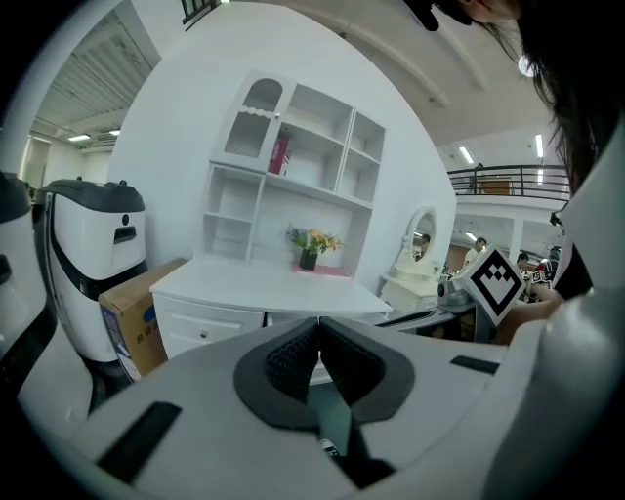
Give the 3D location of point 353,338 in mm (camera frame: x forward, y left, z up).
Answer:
(74, -22, -50)

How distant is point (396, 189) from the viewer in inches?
50.80

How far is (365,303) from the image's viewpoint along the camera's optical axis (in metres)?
0.69

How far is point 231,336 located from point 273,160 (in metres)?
0.89

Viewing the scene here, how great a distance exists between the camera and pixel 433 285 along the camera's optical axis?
1.45 metres

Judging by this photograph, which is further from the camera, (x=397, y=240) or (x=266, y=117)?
(x=397, y=240)

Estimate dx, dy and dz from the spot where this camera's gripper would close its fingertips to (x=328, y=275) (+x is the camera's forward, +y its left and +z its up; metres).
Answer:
(0.871, -0.087, -0.130)

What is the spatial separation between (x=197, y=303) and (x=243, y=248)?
23.97 inches

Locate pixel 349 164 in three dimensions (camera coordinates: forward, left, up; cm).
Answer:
(102.3, -26.4, 64.6)

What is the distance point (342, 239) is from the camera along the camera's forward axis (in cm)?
119.0

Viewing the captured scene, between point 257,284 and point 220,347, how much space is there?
0.60 m

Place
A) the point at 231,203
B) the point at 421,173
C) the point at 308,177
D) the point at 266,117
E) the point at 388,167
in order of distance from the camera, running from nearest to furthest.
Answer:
the point at 266,117 < the point at 231,203 < the point at 308,177 < the point at 388,167 < the point at 421,173

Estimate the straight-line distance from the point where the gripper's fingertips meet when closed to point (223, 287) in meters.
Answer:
0.54

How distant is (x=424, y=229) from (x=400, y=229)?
0.50 m

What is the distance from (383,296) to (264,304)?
1.30 meters

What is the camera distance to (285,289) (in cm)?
64.0

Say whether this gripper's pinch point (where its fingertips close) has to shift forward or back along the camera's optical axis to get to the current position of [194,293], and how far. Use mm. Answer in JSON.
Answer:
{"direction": "forward", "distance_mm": 292}

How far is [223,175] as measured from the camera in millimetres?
765

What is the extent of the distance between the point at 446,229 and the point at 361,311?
2.28 m

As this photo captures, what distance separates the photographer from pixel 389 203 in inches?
50.60

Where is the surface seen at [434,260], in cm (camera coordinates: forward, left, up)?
(175.7, -169.7, -16.4)

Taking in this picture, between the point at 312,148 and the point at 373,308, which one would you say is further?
the point at 312,148

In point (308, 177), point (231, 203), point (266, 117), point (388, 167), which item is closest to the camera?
point (266, 117)

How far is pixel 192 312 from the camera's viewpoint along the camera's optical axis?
0.38 meters

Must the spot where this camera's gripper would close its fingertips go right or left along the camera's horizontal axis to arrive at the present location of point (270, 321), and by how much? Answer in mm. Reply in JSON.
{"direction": "left", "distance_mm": 160}

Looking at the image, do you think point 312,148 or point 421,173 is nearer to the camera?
point 312,148

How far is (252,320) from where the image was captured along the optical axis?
0.46 m
